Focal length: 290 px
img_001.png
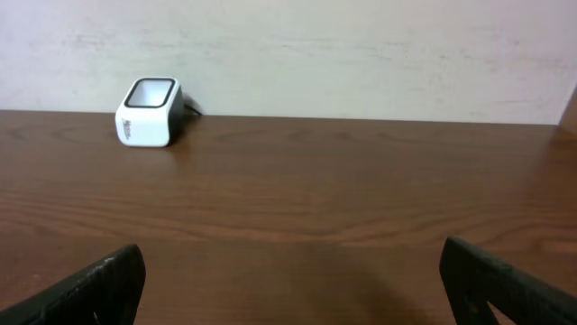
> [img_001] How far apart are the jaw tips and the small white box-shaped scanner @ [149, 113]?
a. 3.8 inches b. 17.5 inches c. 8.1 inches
b
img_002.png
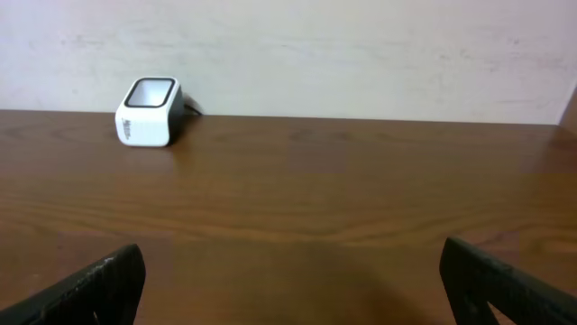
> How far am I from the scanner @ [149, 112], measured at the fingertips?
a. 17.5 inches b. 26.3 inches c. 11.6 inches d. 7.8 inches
a
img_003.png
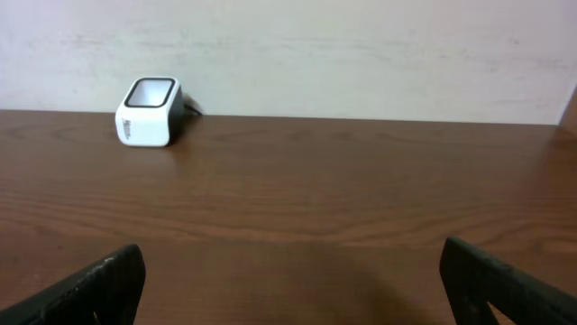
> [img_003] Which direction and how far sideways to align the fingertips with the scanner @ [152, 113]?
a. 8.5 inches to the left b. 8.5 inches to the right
a
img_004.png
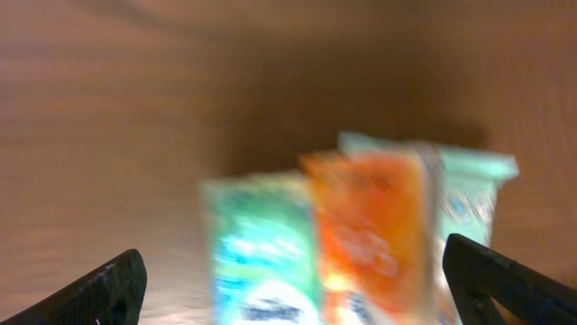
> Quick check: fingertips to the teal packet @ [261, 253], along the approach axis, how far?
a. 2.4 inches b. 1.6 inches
b
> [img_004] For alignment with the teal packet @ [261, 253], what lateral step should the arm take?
0.5 inches to the left
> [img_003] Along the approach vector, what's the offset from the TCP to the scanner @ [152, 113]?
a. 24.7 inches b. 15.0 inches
b
